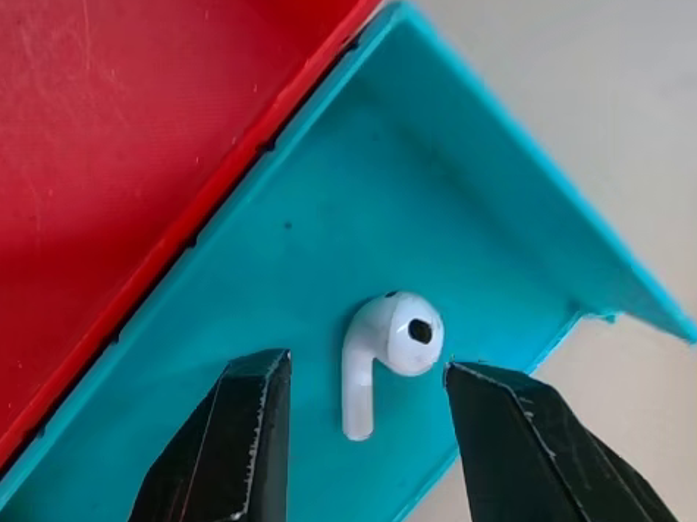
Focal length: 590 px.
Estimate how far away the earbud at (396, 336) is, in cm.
11.8
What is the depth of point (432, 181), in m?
0.115
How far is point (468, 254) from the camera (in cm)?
12.2
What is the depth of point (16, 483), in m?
0.083
